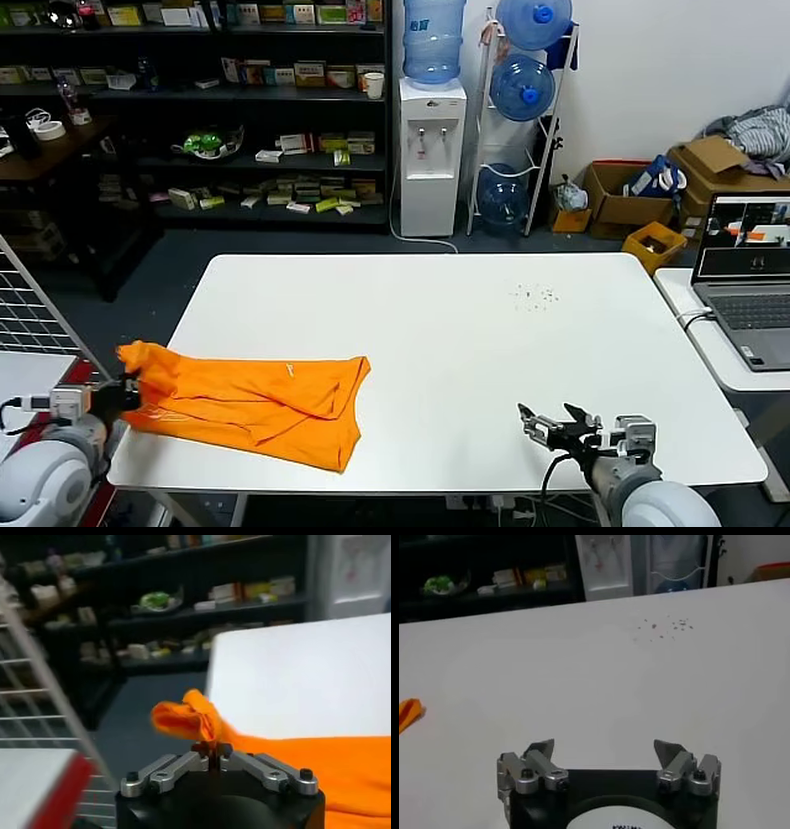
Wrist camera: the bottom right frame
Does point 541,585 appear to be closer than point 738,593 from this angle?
No

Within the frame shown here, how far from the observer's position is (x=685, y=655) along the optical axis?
44.0cm

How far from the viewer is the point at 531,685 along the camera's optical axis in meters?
0.44

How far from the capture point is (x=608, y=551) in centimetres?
148.8

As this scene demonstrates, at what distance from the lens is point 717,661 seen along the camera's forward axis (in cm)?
41.6

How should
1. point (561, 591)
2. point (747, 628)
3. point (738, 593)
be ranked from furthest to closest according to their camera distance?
point (561, 591) > point (738, 593) > point (747, 628)

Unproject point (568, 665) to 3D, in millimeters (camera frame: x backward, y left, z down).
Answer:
(-467, 47, -29)

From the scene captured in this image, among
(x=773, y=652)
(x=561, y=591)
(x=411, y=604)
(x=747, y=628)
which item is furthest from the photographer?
(x=411, y=604)

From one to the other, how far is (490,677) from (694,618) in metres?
0.41

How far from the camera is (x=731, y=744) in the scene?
0.30 meters

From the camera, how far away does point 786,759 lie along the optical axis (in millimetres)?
279

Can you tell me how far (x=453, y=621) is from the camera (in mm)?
698

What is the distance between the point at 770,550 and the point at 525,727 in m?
2.08

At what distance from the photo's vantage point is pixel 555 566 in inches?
70.98

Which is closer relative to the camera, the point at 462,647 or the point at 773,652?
the point at 773,652

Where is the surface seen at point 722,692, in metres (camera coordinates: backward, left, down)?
(-0.365, -0.178, 0.015)

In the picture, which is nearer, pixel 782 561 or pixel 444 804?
pixel 444 804

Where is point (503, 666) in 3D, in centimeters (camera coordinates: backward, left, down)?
(-49.7, 17.5, -2.8)

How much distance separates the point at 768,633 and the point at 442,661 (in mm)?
634

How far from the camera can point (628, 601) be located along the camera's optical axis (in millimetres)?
627

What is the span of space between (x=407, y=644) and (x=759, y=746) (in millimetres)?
756

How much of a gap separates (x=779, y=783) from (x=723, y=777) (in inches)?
2.03

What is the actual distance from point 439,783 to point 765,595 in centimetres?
67.7
